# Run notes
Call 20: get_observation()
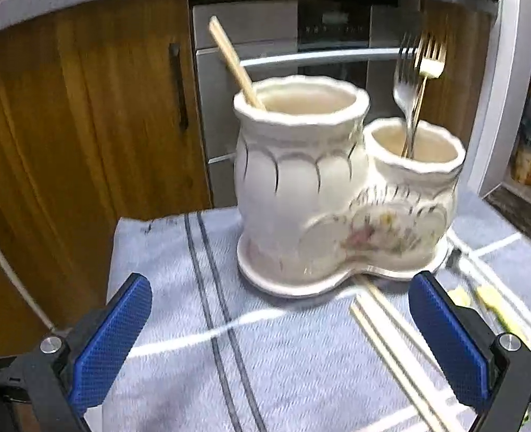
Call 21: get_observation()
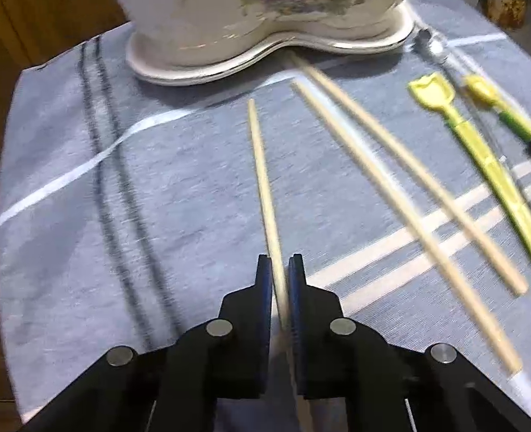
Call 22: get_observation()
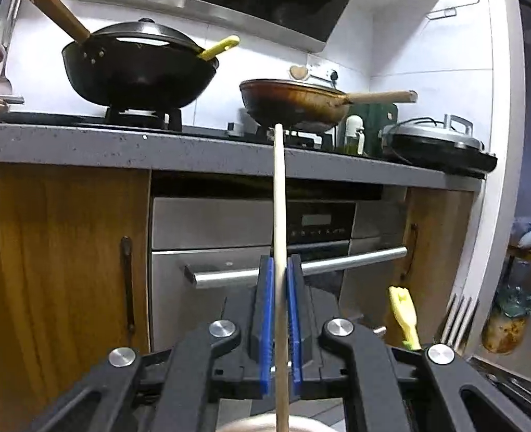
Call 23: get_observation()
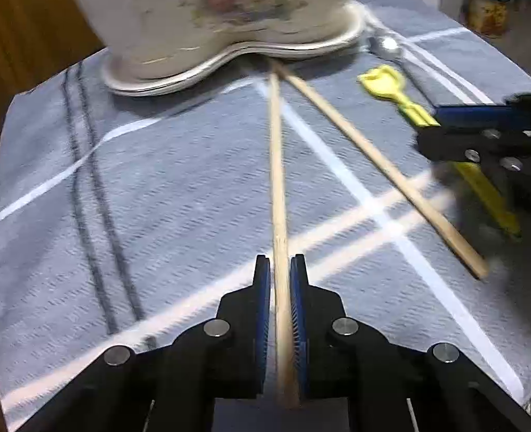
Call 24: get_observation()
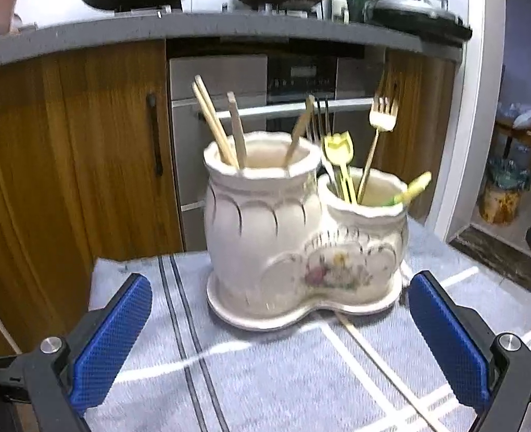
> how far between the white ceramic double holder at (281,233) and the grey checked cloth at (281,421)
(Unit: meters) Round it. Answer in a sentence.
From the white ceramic double holder at (281,233) to the grey checked cloth at (281,421) it is 0.14 meters.
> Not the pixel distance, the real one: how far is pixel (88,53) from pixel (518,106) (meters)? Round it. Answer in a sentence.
Between pixel (88,53) and pixel (518,106), the distance is 3.61 meters.
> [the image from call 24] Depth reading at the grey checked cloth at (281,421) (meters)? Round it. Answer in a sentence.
Looking through the camera, the grey checked cloth at (281,421) is about 0.20 meters away.
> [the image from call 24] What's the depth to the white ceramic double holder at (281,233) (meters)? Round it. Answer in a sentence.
The distance from the camera to the white ceramic double holder at (281,233) is 0.22 meters.
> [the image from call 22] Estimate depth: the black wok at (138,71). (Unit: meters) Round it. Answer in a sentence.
The z-distance from the camera to the black wok at (138,71) is 0.50 meters.
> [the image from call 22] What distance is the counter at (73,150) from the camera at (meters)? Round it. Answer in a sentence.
Relative to the camera, the counter at (73,150) sits at a depth of 0.32 meters.
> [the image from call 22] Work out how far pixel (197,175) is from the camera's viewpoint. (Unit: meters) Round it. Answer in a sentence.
Pixel (197,175) lies at roughly 0.48 meters from the camera.
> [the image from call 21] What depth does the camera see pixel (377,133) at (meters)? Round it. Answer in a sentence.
Looking through the camera, pixel (377,133) is about 0.16 meters away.
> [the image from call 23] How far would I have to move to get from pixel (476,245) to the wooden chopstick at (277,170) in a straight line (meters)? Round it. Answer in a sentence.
The distance separating pixel (476,245) and the wooden chopstick at (277,170) is roughly 0.11 meters.
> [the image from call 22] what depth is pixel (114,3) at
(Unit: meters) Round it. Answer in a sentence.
The picture puts pixel (114,3) at a depth of 0.73 meters.
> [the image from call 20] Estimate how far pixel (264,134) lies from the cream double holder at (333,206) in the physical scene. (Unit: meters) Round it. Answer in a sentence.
Measured in 3D, the distance from the cream double holder at (333,206) to pixel (264,134) is 0.06 meters.
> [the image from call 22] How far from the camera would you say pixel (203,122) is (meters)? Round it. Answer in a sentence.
The distance from the camera to pixel (203,122) is 1.00 meters.
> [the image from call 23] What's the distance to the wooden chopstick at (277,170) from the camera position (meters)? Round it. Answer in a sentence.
Looking through the camera, the wooden chopstick at (277,170) is about 0.16 meters away.
